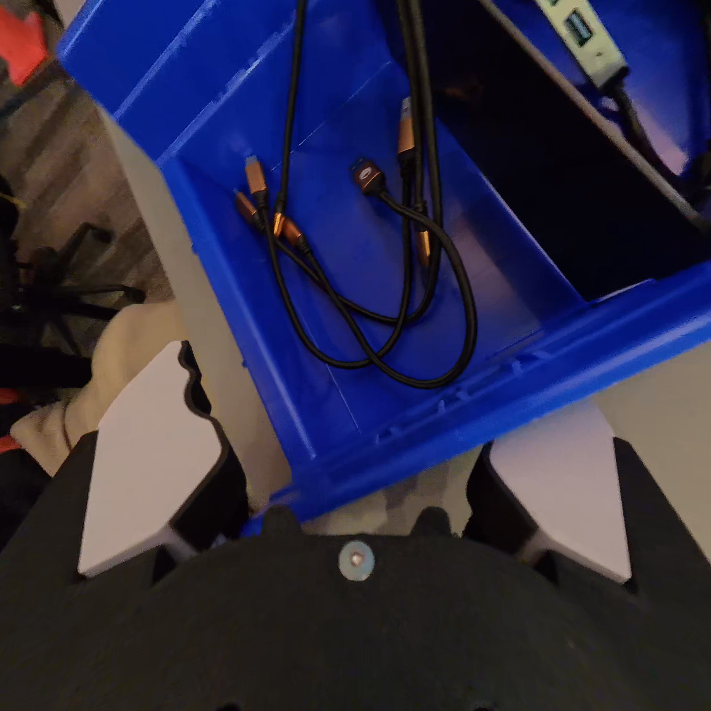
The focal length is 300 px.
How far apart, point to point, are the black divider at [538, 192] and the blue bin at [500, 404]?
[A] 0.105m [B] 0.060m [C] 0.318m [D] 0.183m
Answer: [A]
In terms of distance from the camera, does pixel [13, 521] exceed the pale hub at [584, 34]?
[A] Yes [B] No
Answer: [A]
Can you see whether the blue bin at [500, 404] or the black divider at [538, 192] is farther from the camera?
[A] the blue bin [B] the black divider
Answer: [B]
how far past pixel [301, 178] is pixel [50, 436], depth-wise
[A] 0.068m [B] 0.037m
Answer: [A]
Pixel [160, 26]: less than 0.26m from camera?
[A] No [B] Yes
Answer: [B]
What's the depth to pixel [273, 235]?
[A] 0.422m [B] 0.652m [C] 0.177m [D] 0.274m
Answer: [C]
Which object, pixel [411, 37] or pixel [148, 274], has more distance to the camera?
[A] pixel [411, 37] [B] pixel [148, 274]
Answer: [B]
